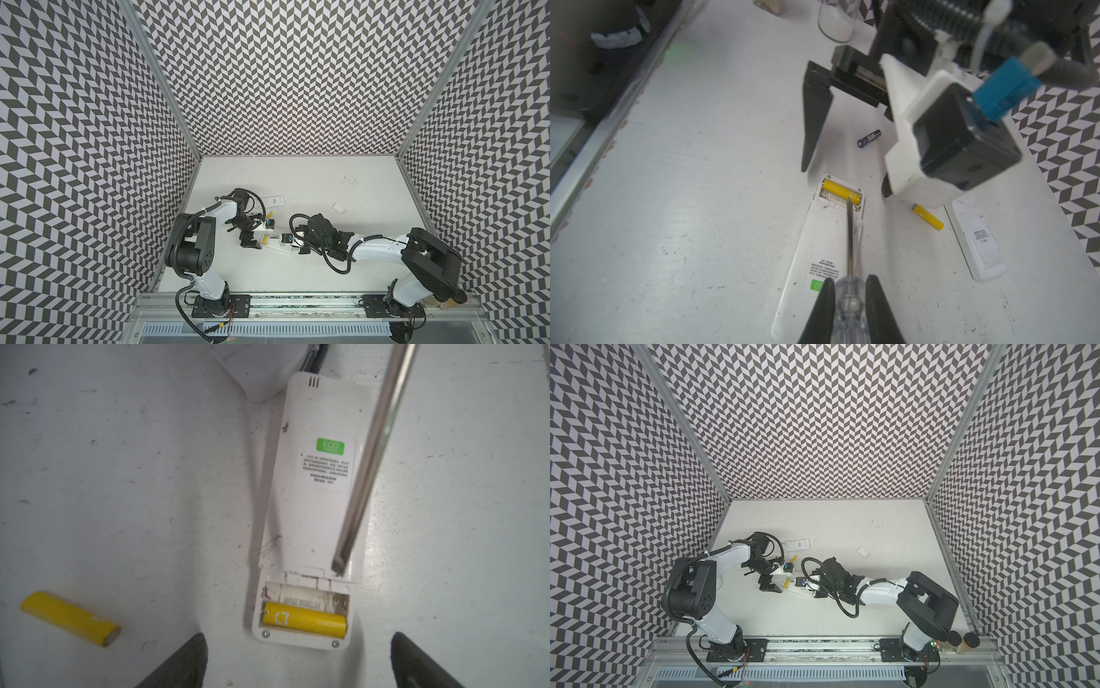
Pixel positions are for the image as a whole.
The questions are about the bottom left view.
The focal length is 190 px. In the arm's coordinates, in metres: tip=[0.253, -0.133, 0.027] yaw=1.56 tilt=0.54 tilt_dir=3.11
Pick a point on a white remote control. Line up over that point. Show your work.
White remote control: at (309, 522)
Where the gripper would land: (292, 635)
Offset right in the picture ≈ 0.009 m
Offset up in the picture ≈ 0.054 m
Picture right, in the arm's axes = (cos(yaw), sin(yaw)) = (cos(1.56), sin(1.56)) = (0.011, 1.000)
Picture up, in the arm's axes = (-sin(yaw), cos(yaw)) = (-1.000, 0.011)
Move = offset right * picture right + offset up * picture up = 0.009 * (0.011, 1.000) + 0.054 * (-1.000, 0.011) = (-0.054, 0.010) m
New position = tip + move = (0.253, -0.133) + (-0.054, 0.010) = (0.199, -0.123) m
Distance to move = sqrt((-0.054)^2 + 0.010^2) = 0.055 m
Lined up before moving (within 0.02 m)? 0.055 >= 0.02, so no
